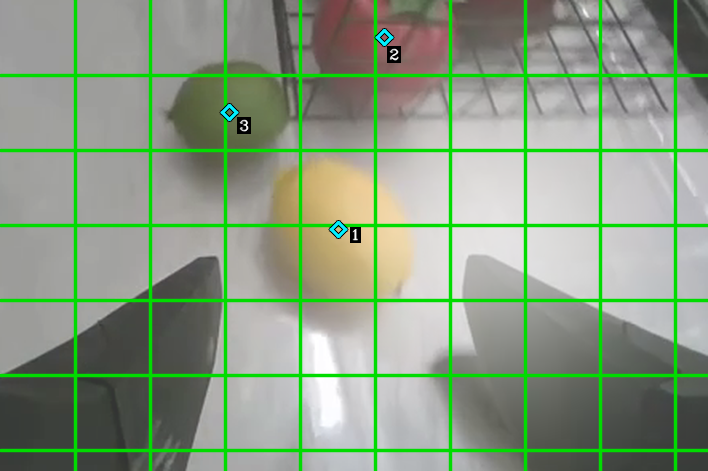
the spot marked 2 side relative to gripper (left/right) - right
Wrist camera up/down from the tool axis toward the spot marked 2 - up
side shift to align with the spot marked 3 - left: 1.6 inches
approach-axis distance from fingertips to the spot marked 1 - 3.7 inches
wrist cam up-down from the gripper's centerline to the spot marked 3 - up: 0.3 inches
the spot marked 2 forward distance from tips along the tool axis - 6.1 inches
